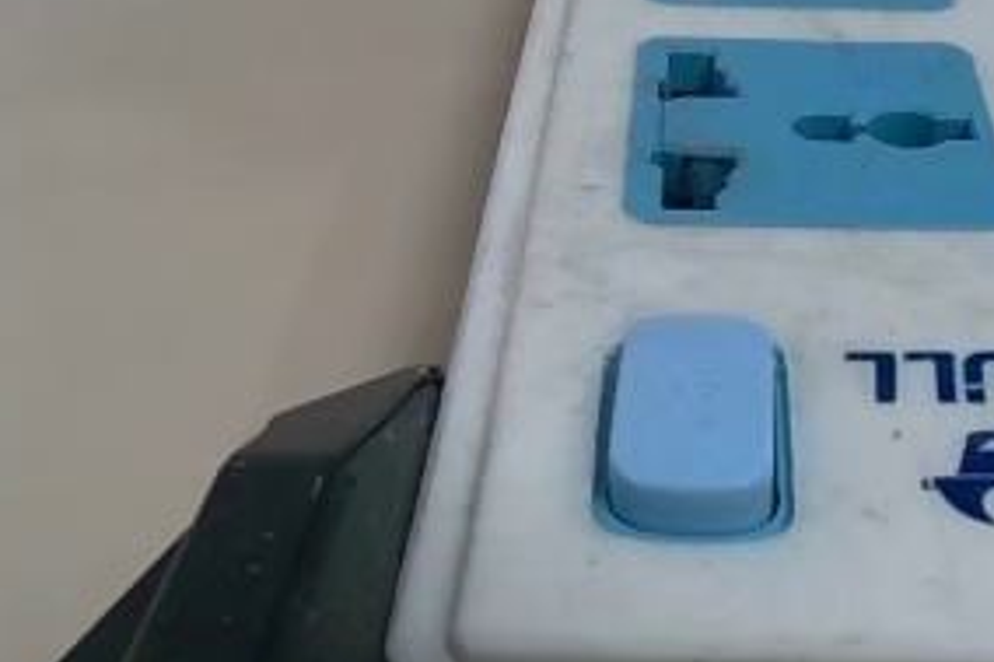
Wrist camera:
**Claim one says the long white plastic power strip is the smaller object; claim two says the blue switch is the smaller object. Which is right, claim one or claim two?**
claim two

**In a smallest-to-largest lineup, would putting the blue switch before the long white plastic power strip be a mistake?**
no

